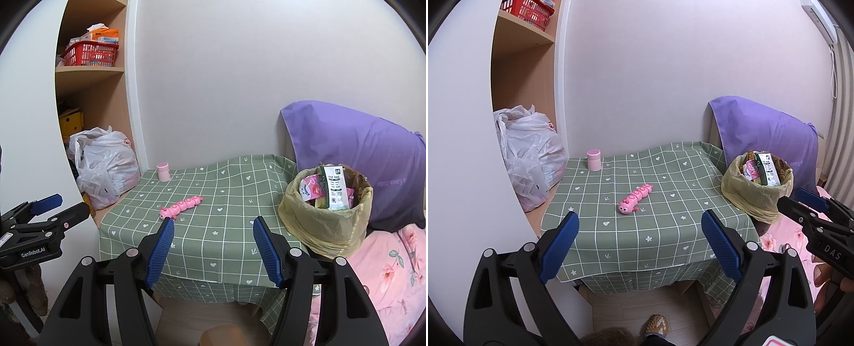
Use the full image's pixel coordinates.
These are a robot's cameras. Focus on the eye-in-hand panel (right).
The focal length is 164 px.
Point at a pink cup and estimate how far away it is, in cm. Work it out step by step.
Pixel: (593, 159)
Edge pixels: (593, 149), (595, 171)
Size in pixels = sqrt((595 - 593)^2 + (171 - 149)^2) = 22 px
Real size: about 7.8 cm
Distance = focal length * real size / size in pixels = 164 * 7.8 / 22 = 58.1 cm
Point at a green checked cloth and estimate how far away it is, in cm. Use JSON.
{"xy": [662, 234], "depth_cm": 35.0}
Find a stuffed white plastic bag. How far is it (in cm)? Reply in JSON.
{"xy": [530, 159], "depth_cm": 31.8}
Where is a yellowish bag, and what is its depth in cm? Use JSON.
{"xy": [757, 191], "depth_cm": 35.7}
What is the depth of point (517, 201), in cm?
24.9
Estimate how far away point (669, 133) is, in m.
0.658
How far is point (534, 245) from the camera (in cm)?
6.6
